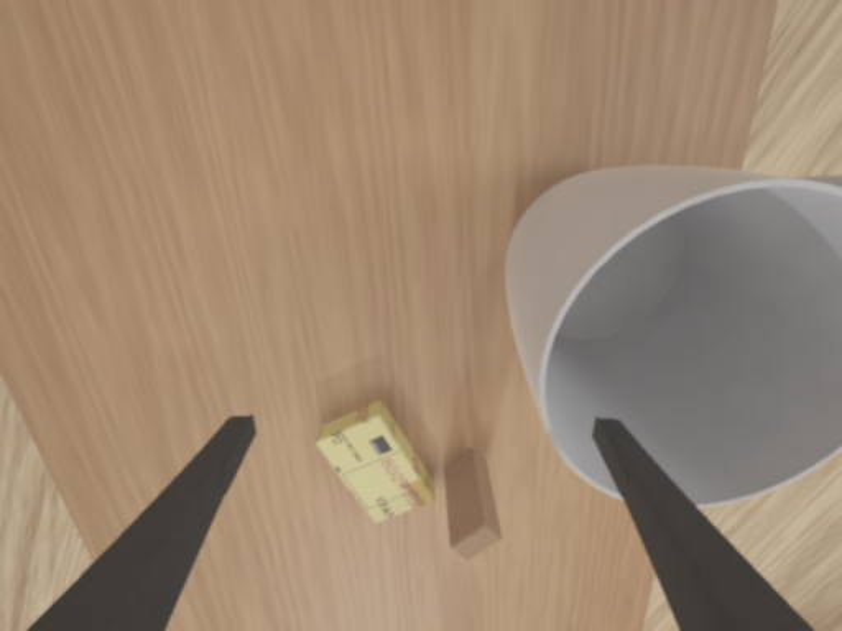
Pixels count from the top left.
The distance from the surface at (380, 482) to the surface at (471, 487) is 1.9 inches.
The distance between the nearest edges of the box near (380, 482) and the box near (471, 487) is 0.4 inches.
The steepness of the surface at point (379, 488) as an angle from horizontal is 0°.
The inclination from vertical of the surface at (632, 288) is 90°.
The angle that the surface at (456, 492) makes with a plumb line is 0°.
